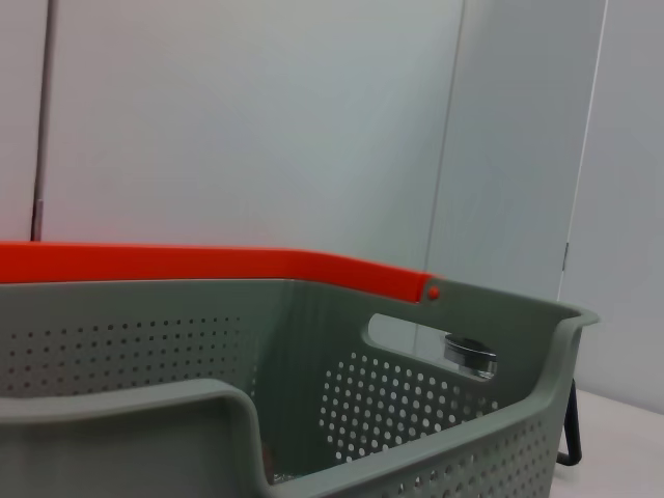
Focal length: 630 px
- distance camera point (170, 403)
A: 15 cm B: 44 cm C: 30 cm D: 21 cm
- A: 15 cm
- For this image, determine the depth of point (133, 342).
A: 154 cm B: 43 cm C: 81 cm D: 293 cm
- B: 43 cm
- What distance separates point (542, 166) from the camera?
A: 50 cm B: 84 cm
- B: 84 cm
- At what distance from the camera does point (175, 109) appear?
A: 84 cm B: 45 cm
- B: 45 cm
